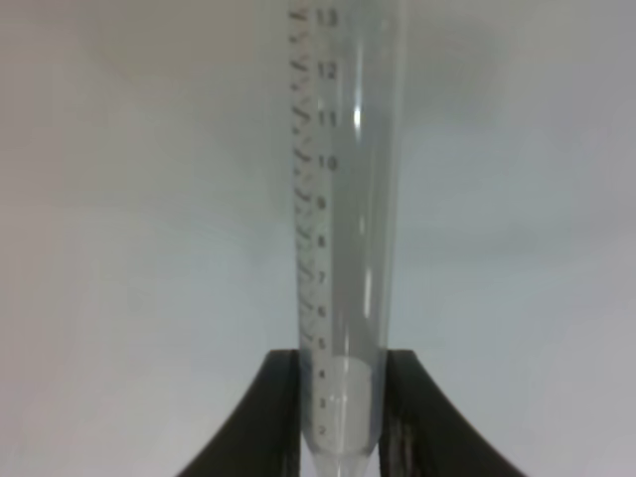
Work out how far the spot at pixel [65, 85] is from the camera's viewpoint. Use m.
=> 0.164 meters
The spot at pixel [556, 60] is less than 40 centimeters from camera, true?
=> yes
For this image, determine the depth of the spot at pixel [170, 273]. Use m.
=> 0.182 meters
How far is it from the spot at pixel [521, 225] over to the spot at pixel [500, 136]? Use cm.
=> 2.7 centimeters
